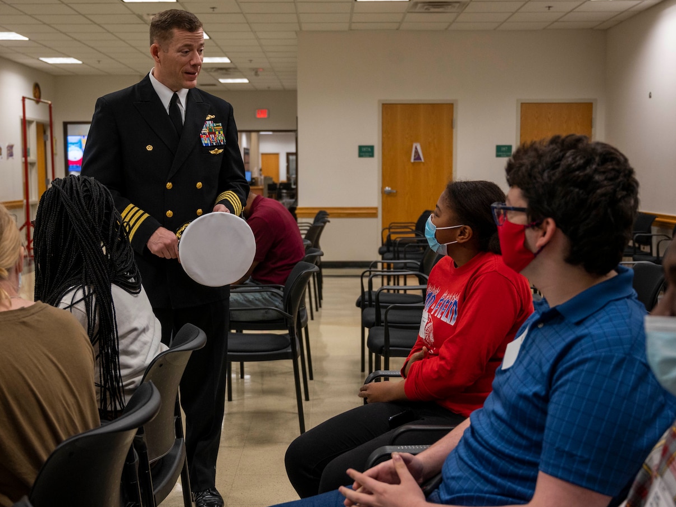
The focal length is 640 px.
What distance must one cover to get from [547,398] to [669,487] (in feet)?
0.82

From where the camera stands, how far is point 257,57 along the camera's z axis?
32.9 feet

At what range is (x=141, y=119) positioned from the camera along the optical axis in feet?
7.09

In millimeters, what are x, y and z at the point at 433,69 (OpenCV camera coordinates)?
(1235, -2379, 8322)

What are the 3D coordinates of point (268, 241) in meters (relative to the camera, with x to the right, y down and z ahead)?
(-0.39, -0.07, 3.62)

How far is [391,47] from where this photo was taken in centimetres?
829

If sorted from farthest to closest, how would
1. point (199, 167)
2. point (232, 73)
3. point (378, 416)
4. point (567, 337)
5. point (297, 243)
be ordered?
point (232, 73)
point (297, 243)
point (199, 167)
point (378, 416)
point (567, 337)

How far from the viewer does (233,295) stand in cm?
342

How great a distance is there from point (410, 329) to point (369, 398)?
4.87 ft

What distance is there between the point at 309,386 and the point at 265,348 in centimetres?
92

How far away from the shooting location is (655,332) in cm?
75

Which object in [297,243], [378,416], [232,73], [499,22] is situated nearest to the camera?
[378,416]

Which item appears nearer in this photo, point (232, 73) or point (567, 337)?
point (567, 337)

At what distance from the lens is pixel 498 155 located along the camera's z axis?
846 cm

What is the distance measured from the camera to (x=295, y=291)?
9.91ft

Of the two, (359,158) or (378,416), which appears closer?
(378,416)

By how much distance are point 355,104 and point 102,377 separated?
7.22m

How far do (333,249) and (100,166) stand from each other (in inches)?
260

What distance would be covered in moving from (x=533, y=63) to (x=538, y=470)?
8.04 meters

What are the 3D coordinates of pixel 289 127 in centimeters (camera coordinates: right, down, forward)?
(-103, -272, 1383)

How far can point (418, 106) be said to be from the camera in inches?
331

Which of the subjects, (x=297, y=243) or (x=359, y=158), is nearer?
(x=297, y=243)

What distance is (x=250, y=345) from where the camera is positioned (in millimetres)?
2956
